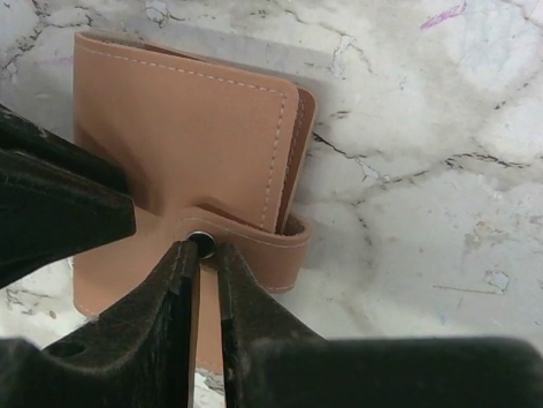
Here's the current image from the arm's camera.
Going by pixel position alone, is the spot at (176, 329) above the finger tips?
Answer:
no
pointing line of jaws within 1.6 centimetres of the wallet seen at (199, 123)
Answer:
no
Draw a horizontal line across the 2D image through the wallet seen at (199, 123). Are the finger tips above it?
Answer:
no
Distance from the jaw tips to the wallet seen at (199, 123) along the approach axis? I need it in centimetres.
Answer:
2.5 centimetres
